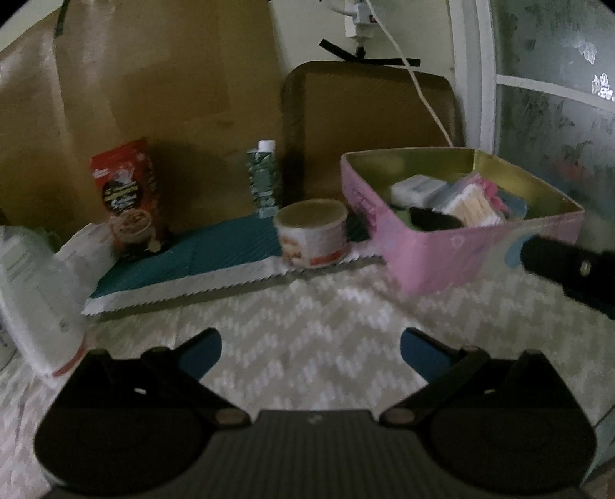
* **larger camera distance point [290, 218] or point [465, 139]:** point [465, 139]
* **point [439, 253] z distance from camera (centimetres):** 24.8
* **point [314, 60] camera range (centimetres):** 43.3
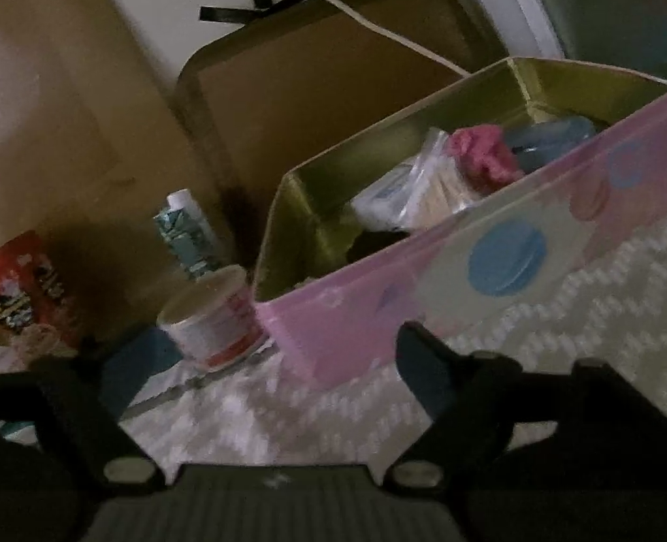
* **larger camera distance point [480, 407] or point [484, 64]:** point [484, 64]
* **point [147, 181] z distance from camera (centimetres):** 57.7
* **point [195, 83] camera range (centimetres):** 53.4
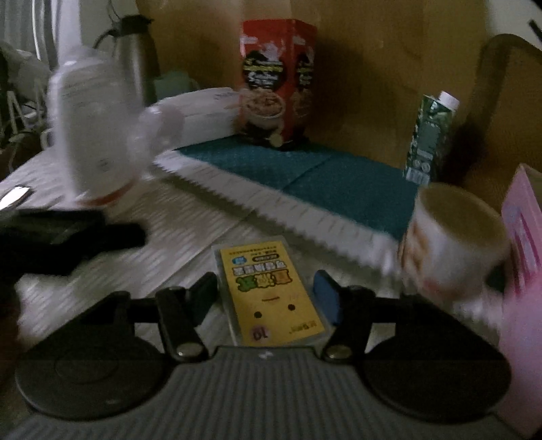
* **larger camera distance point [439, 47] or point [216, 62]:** point [216, 62]
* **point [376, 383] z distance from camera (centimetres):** 4.2
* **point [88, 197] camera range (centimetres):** 20.2
